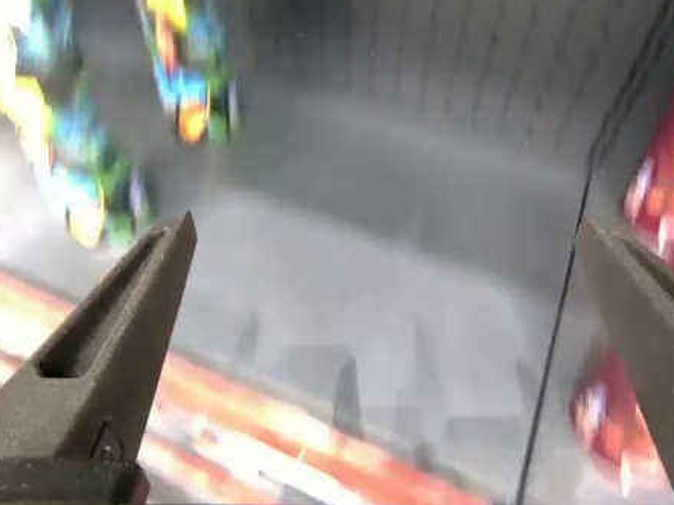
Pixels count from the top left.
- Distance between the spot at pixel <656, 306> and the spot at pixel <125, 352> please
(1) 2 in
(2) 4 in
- 2
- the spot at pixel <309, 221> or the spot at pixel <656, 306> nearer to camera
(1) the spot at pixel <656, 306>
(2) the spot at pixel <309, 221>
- 1
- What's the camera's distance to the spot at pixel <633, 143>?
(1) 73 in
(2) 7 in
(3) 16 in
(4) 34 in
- 3
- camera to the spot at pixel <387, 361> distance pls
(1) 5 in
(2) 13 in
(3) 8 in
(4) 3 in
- 2
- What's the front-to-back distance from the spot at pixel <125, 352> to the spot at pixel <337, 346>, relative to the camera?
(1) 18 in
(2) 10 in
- 2
